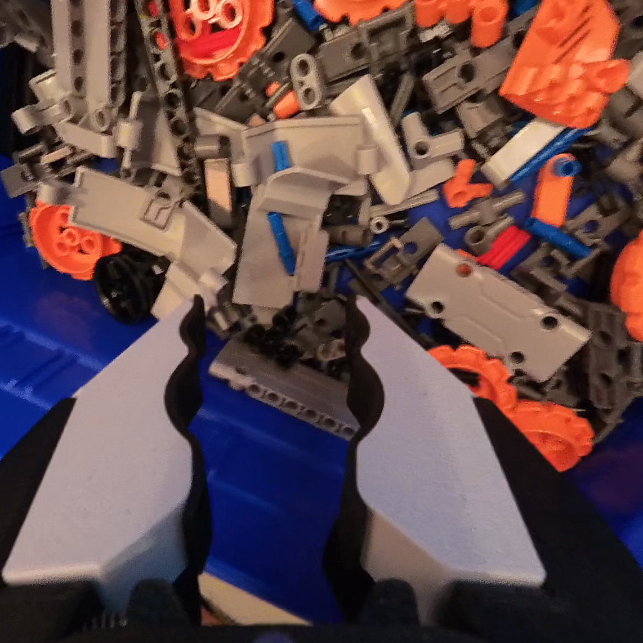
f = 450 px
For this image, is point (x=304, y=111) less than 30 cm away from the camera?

Yes.

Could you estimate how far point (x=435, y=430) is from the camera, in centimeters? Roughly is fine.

9 cm.

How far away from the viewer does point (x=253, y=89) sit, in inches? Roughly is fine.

6 in.

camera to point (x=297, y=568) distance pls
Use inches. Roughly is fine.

5 in.

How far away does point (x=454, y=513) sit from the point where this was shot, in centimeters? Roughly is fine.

7 cm.

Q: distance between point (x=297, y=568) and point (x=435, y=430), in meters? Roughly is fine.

0.07 m.

